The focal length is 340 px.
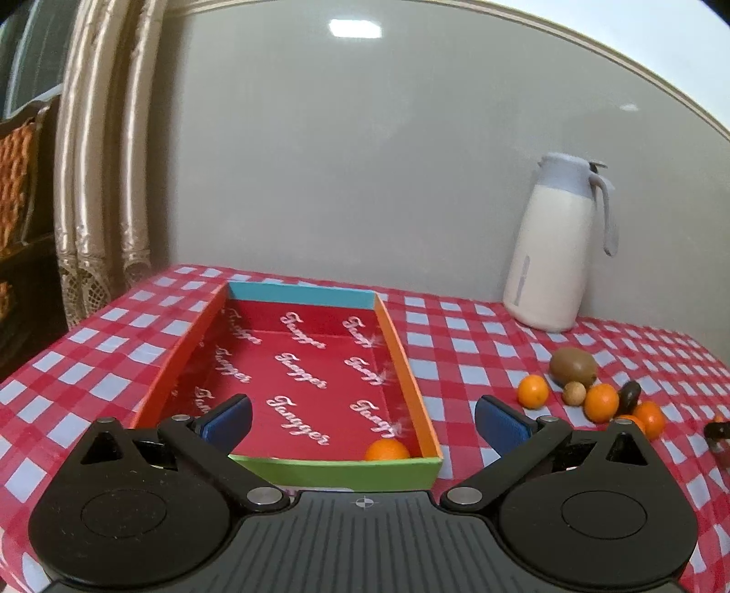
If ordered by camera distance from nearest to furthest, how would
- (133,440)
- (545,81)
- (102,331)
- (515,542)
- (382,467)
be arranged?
(515,542), (133,440), (382,467), (102,331), (545,81)

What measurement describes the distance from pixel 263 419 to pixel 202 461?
181mm

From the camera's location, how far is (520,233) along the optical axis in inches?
18.07

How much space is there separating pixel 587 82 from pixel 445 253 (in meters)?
0.441

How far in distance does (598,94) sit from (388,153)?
0.424 m

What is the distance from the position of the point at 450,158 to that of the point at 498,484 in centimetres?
53.3

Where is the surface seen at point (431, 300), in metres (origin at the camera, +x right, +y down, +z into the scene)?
(0.102, -0.023, 0.518)

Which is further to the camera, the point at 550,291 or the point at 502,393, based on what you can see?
the point at 550,291

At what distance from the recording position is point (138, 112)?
420mm

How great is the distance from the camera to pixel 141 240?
522mm

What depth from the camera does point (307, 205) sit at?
547 millimetres

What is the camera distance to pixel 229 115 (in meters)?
0.491

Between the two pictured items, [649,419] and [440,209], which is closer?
[649,419]

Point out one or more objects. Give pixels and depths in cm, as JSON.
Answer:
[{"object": "red-lined box", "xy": [292, 472], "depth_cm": 14.2}]

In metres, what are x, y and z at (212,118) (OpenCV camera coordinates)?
(-0.272, -0.353, 0.494)

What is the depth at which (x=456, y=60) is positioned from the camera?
42.9 cm

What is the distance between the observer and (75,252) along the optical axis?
17.23 inches

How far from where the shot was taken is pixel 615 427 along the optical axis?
7.7cm
